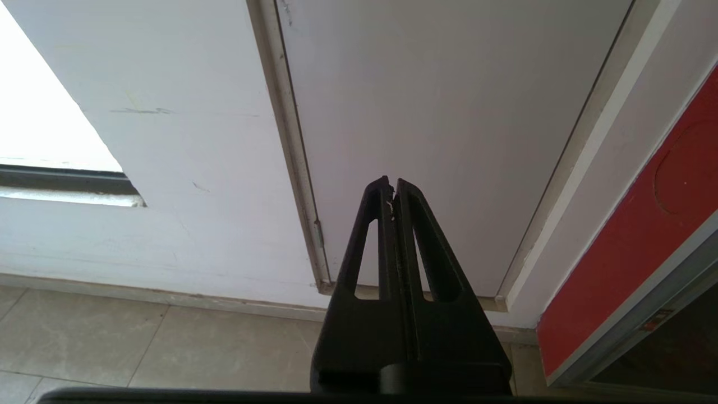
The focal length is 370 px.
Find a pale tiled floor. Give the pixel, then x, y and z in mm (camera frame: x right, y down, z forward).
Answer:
[141, 343], at (-716, 449, 1191)

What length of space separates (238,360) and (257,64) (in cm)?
92.7

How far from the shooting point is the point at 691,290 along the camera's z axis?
0.57 metres

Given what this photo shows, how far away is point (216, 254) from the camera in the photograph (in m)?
1.02

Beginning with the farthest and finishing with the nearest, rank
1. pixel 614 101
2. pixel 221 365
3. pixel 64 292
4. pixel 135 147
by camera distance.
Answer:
1. pixel 64 292
2. pixel 221 365
3. pixel 135 147
4. pixel 614 101

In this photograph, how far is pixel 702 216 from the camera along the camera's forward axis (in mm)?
499

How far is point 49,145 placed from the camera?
35.07 inches

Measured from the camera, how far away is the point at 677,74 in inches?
20.07

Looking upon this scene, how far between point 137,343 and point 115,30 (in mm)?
1016

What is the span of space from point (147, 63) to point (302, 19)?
0.28m

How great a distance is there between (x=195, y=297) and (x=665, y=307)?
1229 mm

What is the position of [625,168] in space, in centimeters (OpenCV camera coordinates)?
(46.0, -6.6, 63.0)

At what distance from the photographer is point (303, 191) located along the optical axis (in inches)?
32.75

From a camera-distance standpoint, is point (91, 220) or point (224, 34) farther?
point (91, 220)

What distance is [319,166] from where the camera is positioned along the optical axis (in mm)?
772

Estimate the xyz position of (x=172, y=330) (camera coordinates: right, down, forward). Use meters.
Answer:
(-0.624, 0.416, 1.213)

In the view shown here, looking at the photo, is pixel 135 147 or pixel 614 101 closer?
pixel 614 101

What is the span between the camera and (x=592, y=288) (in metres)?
0.75
